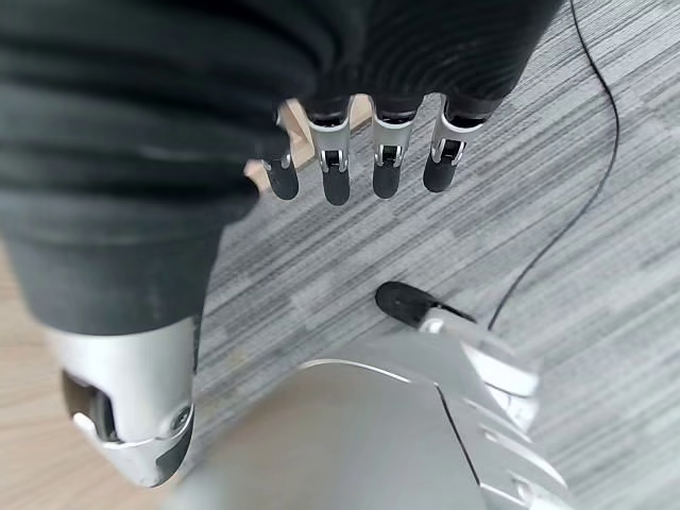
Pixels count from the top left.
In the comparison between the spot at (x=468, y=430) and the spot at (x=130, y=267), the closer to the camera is the spot at (x=130, y=267).
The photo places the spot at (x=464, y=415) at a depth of 16.8 cm.
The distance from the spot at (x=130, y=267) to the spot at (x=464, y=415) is 16.9 cm.
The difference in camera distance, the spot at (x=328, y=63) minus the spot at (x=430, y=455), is -6.5 cm.
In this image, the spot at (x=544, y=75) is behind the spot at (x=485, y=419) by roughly 42.8 cm.
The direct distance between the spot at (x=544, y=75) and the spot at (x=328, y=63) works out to 74.4 cm.
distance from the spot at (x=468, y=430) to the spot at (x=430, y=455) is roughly 3.6 cm
